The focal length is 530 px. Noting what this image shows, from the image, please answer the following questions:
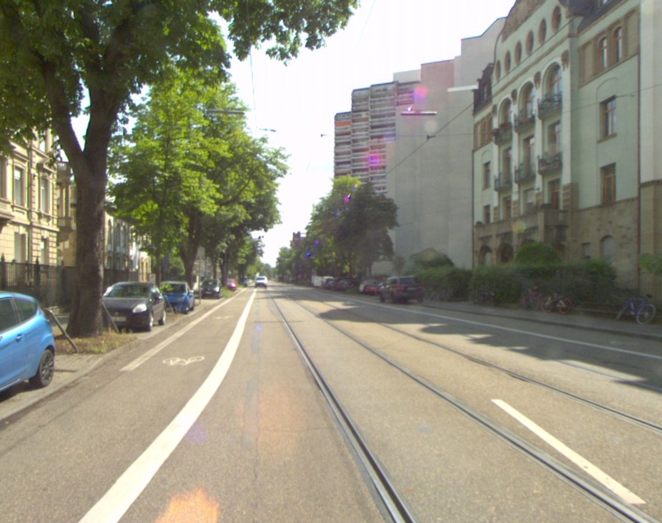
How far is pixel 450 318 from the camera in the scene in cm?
2116

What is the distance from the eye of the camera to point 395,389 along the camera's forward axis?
7781 millimetres

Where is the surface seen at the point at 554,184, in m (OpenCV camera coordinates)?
(13.45, -4.59, 33.70)

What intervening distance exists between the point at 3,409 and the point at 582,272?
24.6 meters

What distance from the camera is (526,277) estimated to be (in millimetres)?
25095

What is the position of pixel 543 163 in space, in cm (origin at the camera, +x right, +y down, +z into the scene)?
(1252, -580, 3309)

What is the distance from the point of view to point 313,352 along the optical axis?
11546mm

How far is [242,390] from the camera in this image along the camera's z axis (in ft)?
25.1

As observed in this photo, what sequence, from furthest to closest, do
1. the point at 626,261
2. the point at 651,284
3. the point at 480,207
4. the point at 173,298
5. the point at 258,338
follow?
the point at 480,207, the point at 626,261, the point at 651,284, the point at 173,298, the point at 258,338

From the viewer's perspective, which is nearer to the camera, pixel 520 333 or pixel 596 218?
pixel 520 333

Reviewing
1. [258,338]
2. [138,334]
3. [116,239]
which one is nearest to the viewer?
[258,338]

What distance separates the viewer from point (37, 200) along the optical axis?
104ft

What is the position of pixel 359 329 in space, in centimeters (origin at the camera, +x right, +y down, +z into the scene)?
(79, 216, 1667)

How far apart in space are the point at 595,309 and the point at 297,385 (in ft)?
55.8

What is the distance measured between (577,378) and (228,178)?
27.2 m

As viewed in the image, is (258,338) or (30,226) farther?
(30,226)

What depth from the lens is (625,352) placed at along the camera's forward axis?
12351 mm

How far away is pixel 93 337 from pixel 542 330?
1318 cm

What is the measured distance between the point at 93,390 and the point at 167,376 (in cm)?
135

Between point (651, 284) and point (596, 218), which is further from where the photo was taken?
point (596, 218)

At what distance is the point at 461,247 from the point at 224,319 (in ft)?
116

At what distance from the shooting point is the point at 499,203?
40.2m

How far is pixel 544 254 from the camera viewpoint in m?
26.6
